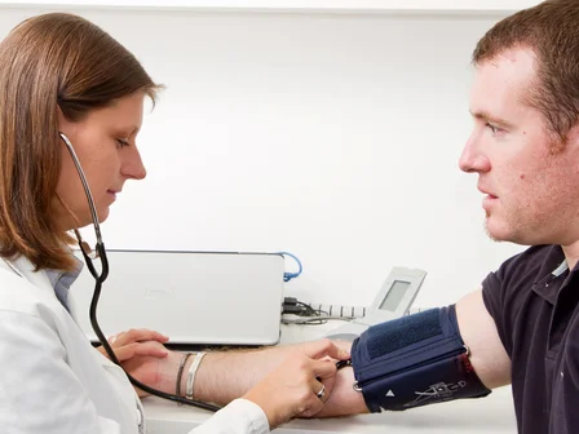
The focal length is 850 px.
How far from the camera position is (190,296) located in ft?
4.96

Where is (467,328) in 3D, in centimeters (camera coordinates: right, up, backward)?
(26, -17, -125)

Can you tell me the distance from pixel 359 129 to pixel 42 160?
968mm

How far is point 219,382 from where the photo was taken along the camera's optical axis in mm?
1268

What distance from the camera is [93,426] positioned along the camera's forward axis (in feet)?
2.94

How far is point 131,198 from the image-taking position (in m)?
1.89

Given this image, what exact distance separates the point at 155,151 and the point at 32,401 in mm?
1071

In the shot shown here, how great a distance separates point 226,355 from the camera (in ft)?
4.34

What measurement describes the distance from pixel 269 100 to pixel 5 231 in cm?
97

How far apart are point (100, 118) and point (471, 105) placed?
0.47 metres

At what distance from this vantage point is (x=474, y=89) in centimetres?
111

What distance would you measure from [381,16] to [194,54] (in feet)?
1.34

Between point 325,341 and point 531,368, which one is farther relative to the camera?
point 325,341

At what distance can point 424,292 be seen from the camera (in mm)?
1846

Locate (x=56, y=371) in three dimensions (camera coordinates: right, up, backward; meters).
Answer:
(-0.24, -0.16, -0.87)

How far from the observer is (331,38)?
180 cm

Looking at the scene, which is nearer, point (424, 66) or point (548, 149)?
point (548, 149)

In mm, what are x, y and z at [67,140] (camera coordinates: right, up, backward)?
(-254, 88, -979)

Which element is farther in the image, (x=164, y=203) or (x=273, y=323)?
(x=164, y=203)

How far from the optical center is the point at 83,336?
101 centimetres

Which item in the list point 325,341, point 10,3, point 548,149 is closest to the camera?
point 548,149

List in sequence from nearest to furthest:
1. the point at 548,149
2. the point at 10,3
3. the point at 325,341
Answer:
the point at 548,149 < the point at 325,341 < the point at 10,3

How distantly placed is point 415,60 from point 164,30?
0.54m
